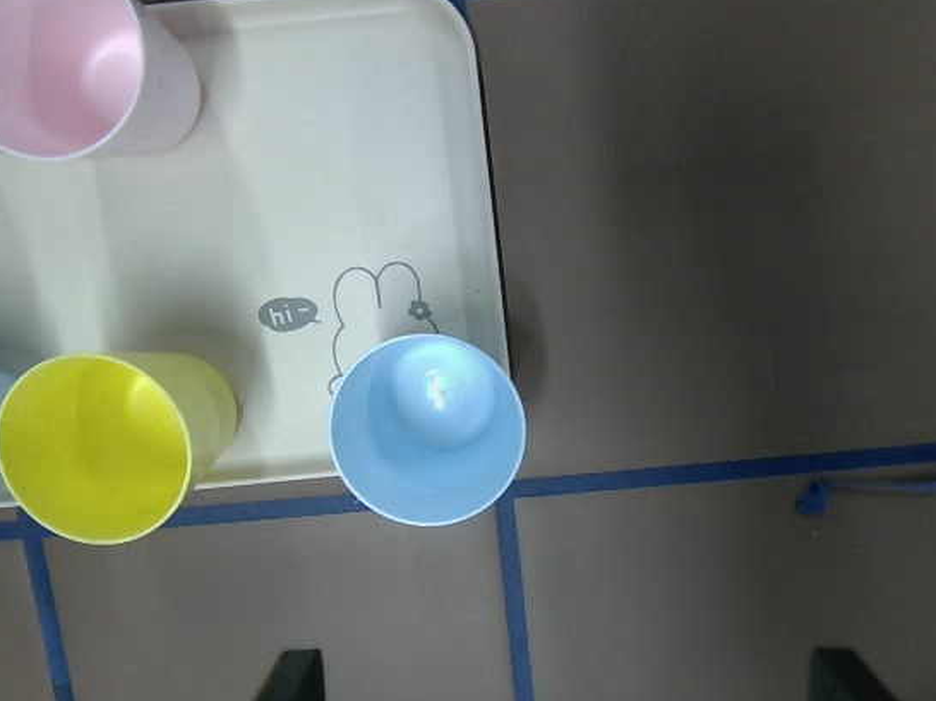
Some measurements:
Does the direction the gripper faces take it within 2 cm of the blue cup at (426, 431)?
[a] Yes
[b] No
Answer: [b] No
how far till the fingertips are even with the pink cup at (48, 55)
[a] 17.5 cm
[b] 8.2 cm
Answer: [a] 17.5 cm
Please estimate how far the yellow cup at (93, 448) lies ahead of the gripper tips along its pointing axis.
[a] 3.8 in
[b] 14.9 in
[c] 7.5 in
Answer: [c] 7.5 in
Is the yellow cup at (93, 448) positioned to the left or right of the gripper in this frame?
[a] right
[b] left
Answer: [b] left
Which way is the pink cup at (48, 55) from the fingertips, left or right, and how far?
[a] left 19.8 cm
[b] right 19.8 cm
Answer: [a] left 19.8 cm
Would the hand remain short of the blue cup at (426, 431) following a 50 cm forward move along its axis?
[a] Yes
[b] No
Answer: [b] No
